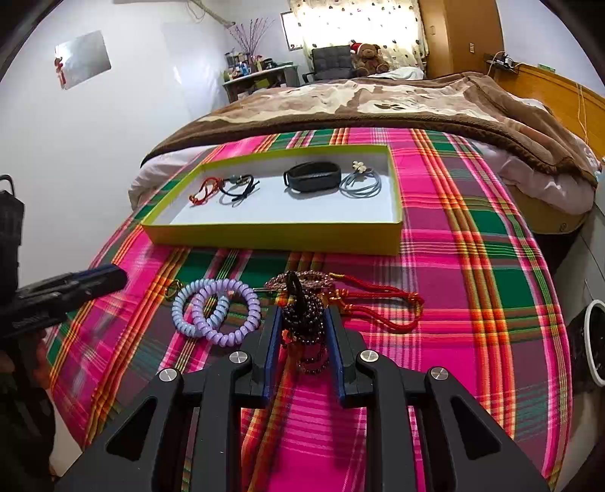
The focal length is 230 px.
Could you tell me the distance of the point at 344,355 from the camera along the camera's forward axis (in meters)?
0.076

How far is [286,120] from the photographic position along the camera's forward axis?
1.788ft

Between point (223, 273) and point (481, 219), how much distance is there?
25.2 centimetres

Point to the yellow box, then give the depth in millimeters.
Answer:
(272,237), 187 millimeters

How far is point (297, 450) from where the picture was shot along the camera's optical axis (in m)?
0.092

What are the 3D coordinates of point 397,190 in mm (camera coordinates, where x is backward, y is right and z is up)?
(-186, 84, 55)

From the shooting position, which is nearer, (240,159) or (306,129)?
(240,159)

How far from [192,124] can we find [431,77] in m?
2.215

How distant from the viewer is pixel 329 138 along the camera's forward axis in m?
0.369

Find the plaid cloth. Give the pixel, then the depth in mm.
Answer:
(473, 303), 129 mm

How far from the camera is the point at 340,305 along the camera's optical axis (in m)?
0.146

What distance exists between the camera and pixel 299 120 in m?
0.532

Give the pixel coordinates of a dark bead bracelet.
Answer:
(304, 322)

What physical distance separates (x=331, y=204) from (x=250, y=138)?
338 millimetres

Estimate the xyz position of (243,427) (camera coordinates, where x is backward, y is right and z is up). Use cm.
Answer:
(-10.5, -3.4, -10.1)

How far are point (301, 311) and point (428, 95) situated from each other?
53.47 inches

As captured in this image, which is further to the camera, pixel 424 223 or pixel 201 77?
pixel 201 77

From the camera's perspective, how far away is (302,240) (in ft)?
0.597

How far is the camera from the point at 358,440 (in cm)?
9.1

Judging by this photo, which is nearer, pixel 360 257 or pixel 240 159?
pixel 360 257
